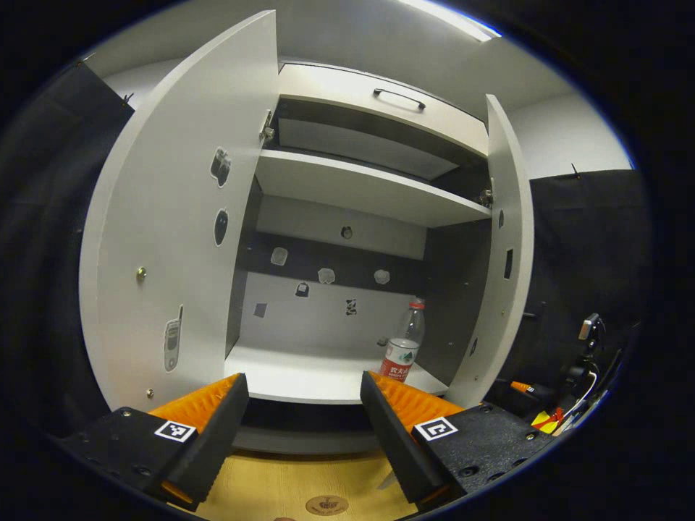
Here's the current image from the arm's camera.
[INFO] deeper object, the spot at [472, 132] vs the back panel seen at [312, 311]: The back panel seen at [312, 311].
[INFO] range to the bottle seen at [405, 348]: 15.2 in.
[INFO] the cabinet seen at [377, 115] vs the spot at [360, 149] closest: The cabinet seen at [377, 115].
[INFO] the spot at [360, 147] depth estimate: 21.2 in.
[INFO] measured depth of the spot at [290, 380]: 15.4 in.
[INFO] more distant: the spot at [268, 100] or the spot at [433, 414]: The spot at [268, 100].
[INFO] the spot at [145, 355] z-depth: 3.4 in.
